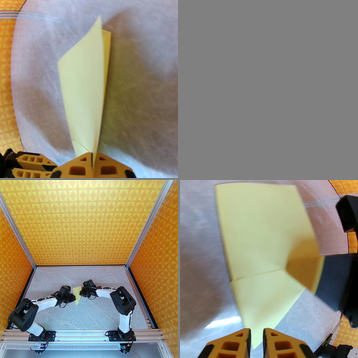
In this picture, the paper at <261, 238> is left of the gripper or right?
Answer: right
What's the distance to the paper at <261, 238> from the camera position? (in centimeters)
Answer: about 12.1 centimeters
